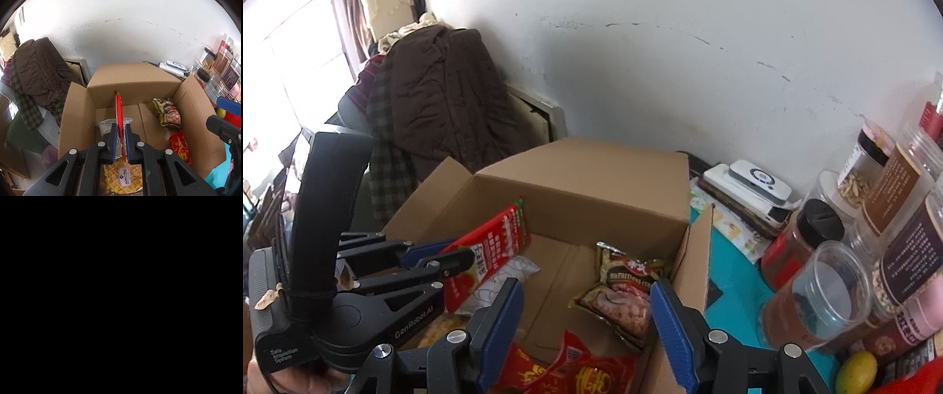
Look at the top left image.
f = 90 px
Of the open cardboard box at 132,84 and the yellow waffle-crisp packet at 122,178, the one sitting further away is the open cardboard box.
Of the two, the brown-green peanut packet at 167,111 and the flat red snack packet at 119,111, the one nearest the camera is the flat red snack packet.
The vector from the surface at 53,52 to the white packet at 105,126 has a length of 23.3in.
